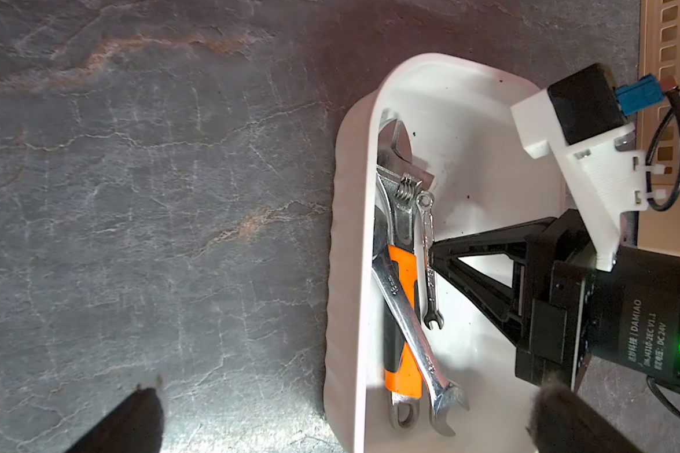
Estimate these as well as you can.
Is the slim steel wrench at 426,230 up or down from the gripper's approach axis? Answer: Down.
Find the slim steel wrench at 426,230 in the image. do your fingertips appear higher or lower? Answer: Lower.
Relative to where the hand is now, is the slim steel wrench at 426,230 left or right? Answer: Right.
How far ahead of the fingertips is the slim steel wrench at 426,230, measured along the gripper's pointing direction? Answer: Approximately 18.0 cm.
